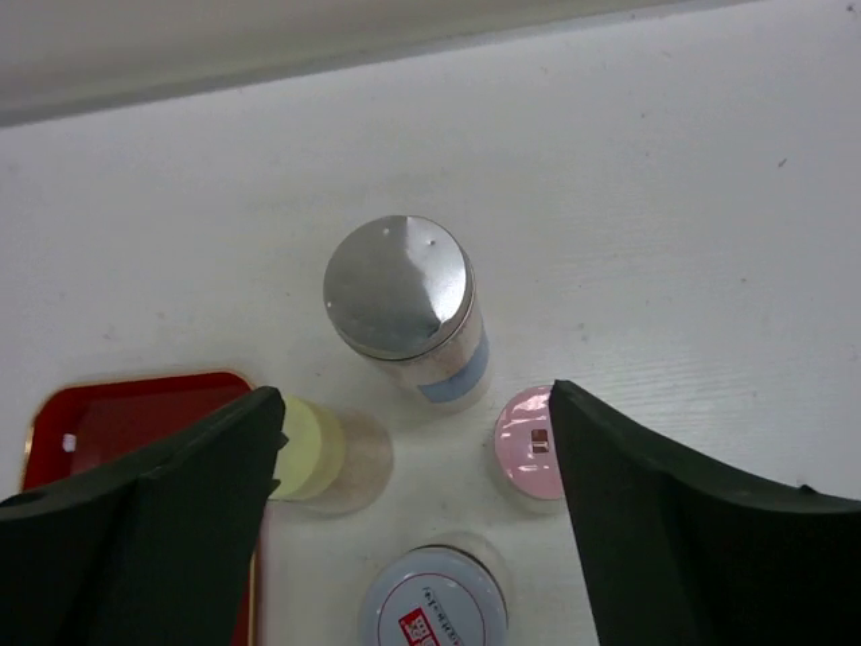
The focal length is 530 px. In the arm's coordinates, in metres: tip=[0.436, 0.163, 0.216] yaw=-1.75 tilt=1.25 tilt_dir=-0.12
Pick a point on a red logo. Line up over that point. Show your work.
Red logo: at (417, 625)
Spot straight below the gripper: (482, 469)
Gap right in the picture: about -0.021 m
Gap up in the picture: about -0.071 m
Picture right, in the arm's axes = (cos(yaw), sin(yaw)) = (cos(-1.75), sin(-1.75)) = (-0.178, -0.984)
Picture up, in the arm's axes = (-sin(yaw), cos(yaw)) = (0.984, -0.178)
Move = gap right * picture right + gap up * picture up = -0.021 * (-0.178, -0.984) + (-0.071) * (0.984, -0.178) = (-0.066, 0.033) m
Goal = tip + move = (0.436, 0.163) + (-0.066, 0.033) = (0.370, 0.196) m
Length of the move = sqrt((-0.066)^2 + 0.033^2) = 0.074 m
Lined up to begin with (within 0.02 m)? 0.074 >= 0.02, so no
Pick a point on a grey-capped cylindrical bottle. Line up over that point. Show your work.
Grey-capped cylindrical bottle: at (398, 283)
Spot straight below the gripper: (482, 469)
Gap right in the picture: about -0.014 m
Gap up in the picture: about 0.054 m
Picture right, in the arm's axes = (cos(yaw), sin(yaw)) = (cos(-1.75), sin(-1.75)) = (-0.178, -0.984)
Picture up, in the arm's axes = (-sin(yaw), cos(yaw)) = (0.984, -0.178)
Move = gap right * picture right + gap up * picture up = -0.014 * (-0.178, -0.984) + 0.054 * (0.984, -0.178) = (0.056, 0.004) m
Goal = tip + move = (0.436, 0.163) + (0.056, 0.004) = (0.492, 0.167) m
Length of the move = sqrt(0.056^2 + 0.004^2) = 0.056 m
Lined up to begin with (within 0.02 m)? 0.056 >= 0.02, so no
